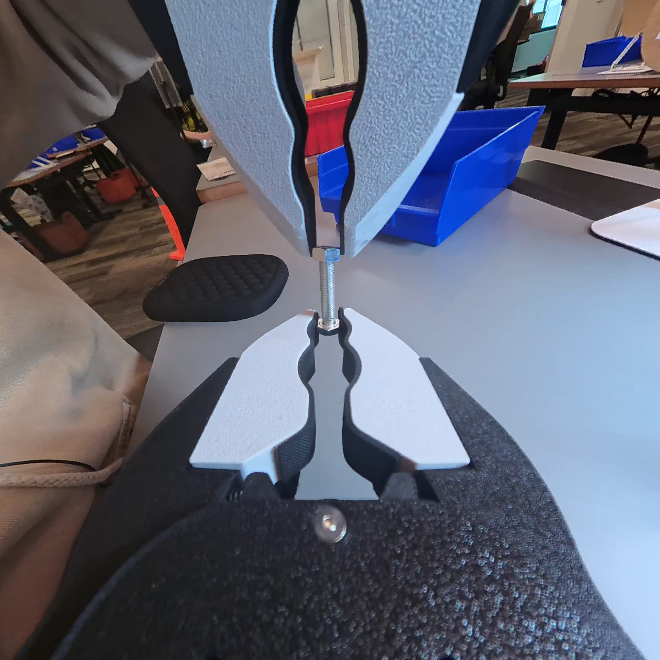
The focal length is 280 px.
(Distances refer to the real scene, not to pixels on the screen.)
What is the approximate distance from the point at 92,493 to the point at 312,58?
5.148 feet

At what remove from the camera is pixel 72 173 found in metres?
3.326

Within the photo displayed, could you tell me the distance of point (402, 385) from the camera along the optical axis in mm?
84

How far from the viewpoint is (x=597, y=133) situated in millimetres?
2932

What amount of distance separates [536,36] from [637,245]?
6.376m

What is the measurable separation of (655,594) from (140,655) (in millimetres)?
208

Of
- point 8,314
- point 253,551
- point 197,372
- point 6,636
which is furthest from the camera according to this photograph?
point 197,372

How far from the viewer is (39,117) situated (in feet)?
0.686

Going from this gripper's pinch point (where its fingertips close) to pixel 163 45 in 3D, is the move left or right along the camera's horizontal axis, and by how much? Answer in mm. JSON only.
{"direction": "left", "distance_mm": 37}

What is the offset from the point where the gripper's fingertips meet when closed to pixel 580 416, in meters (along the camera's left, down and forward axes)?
(-0.168, 0.066, 0.041)

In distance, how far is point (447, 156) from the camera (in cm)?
53.6

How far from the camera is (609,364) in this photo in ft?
0.686

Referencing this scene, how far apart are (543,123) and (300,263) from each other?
4.993 meters

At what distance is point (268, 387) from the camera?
0.273 ft

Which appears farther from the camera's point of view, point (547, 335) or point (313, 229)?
point (547, 335)

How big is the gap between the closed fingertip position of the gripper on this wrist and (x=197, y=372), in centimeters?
18.7

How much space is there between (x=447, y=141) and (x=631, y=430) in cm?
54.7

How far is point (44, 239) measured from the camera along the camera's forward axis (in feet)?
9.091

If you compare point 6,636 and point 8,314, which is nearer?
point 6,636

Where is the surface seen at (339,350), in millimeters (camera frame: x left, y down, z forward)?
(-9, 19, 262)

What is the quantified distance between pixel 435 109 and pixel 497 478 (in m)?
0.085

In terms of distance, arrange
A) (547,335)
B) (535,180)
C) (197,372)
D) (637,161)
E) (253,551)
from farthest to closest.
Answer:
(637,161) > (535,180) > (197,372) > (547,335) > (253,551)

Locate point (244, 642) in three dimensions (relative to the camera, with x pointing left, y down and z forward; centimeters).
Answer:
(1.2, 4.2, 3.8)

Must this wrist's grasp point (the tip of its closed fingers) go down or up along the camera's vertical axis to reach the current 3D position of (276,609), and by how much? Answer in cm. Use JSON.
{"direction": "down", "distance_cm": 4.9}

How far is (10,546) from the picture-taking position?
13.5cm

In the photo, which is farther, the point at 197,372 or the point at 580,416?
the point at 197,372

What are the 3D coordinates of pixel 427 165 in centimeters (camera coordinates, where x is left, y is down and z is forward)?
(-20.0, -33.9, 57.0)
